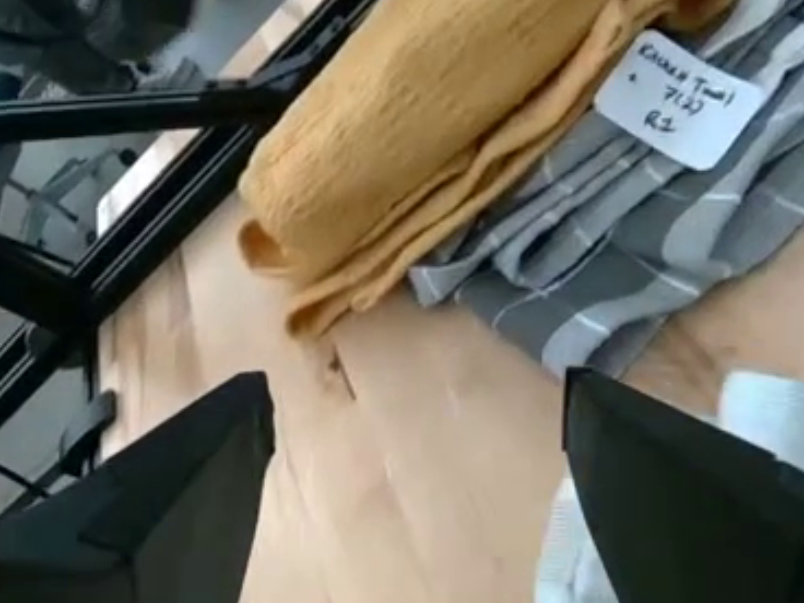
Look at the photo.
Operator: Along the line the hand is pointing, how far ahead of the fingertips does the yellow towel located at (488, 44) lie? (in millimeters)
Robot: 198 millimeters
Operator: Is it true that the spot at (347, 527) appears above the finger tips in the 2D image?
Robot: no
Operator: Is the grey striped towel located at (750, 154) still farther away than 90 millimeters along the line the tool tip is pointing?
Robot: yes
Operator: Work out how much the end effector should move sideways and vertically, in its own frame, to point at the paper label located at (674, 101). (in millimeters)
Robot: 104 millimeters right / 29 millimeters up
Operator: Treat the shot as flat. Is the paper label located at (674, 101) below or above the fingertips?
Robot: above
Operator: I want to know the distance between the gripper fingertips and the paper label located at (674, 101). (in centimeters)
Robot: 19.8 centimeters
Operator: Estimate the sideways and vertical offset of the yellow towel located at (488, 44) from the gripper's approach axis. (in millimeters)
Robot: 42 millimeters right / 47 millimeters up
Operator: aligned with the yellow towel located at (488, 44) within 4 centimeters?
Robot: no
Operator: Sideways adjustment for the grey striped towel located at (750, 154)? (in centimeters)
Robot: 12.1 centimeters right
